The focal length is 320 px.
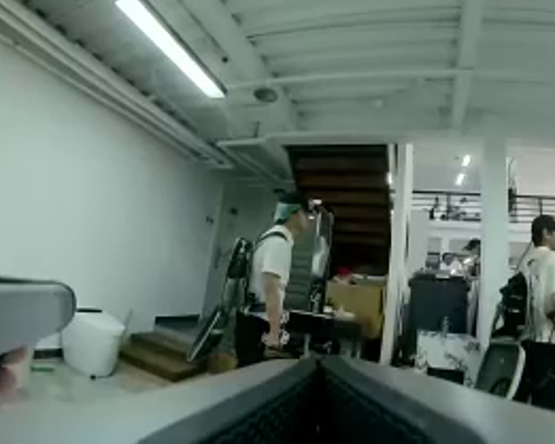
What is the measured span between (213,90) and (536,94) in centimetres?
273.9

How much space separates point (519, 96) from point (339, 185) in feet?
7.510

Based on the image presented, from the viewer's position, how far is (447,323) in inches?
97.45

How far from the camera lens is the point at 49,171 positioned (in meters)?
2.589

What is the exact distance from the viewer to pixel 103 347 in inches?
101.62

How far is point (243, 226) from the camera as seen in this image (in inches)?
194.57

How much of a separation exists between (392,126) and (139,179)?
2.780 m

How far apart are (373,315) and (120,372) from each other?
7.695 ft

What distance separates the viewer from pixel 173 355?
10.349 feet

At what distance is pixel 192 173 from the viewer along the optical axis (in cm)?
428.5

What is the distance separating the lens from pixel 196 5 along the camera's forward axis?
5.948 ft

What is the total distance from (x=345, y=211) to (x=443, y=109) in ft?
6.179

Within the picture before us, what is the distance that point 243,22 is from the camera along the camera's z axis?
2100mm

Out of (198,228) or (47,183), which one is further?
(198,228)

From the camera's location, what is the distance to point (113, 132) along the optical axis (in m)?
3.156

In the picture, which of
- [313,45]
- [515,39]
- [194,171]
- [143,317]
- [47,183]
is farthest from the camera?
[194,171]

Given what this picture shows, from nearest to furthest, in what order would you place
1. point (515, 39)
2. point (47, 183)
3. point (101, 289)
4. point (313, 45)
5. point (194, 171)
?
1. point (515, 39)
2. point (313, 45)
3. point (47, 183)
4. point (101, 289)
5. point (194, 171)

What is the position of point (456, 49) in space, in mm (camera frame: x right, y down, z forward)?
(1272, -1250, 1907)

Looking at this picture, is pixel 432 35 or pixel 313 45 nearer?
pixel 432 35

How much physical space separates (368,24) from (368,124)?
1.190 m

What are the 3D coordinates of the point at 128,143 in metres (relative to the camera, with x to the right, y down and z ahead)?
(-1.638, -0.835, 3.338)

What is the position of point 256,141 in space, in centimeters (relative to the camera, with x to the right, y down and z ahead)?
(-24.7, -90.0, 352.1)

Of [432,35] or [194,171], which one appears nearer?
[432,35]
